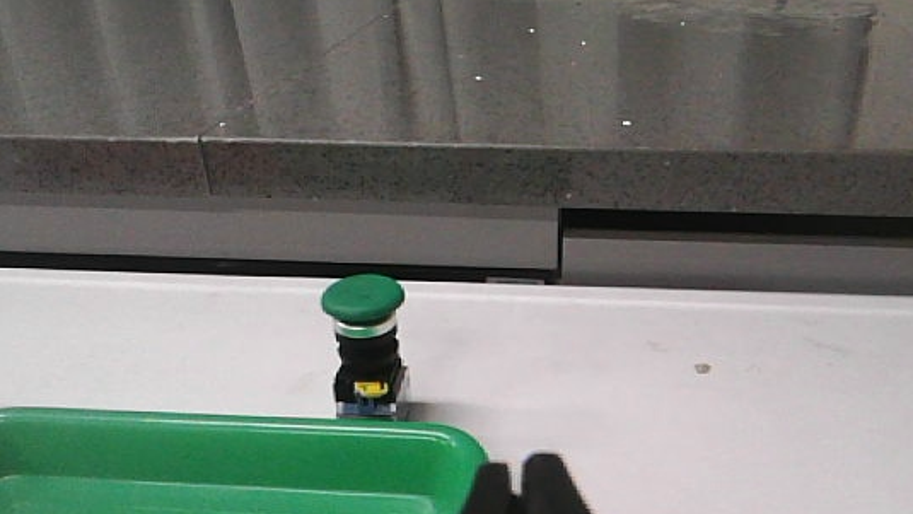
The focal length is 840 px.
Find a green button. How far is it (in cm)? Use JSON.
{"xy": [359, 299], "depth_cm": 38.2}
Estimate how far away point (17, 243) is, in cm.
59.0
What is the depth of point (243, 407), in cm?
44.2
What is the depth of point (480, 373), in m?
0.465
